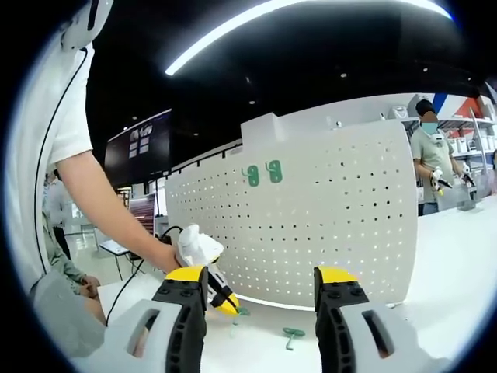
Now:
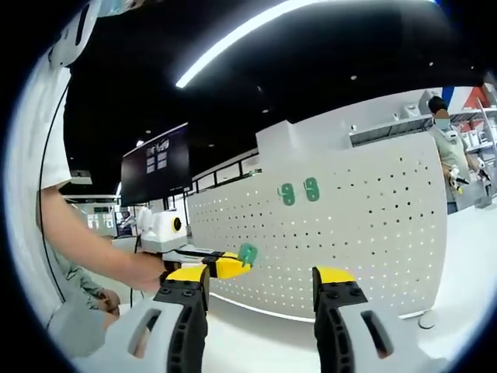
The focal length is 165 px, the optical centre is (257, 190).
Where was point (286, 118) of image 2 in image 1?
[272, 111]
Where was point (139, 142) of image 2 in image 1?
[125, 128]
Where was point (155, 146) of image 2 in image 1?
[139, 131]
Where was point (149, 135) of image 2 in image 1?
[135, 121]
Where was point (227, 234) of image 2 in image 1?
[198, 214]
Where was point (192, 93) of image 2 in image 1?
[180, 81]
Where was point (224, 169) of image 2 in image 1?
[207, 158]
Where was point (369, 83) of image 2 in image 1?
[358, 83]
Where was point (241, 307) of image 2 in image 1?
hidden
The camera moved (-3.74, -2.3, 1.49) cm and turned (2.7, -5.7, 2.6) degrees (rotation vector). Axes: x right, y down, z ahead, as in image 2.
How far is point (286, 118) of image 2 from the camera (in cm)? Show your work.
Same point in image 1: (272, 111)
Lens distortion: too large to triangulate
Depth ≈ 293.2 cm
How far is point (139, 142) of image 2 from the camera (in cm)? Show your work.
Same point in image 1: (125, 128)
Lens distortion: too large to triangulate
Depth ≈ 248.2 cm
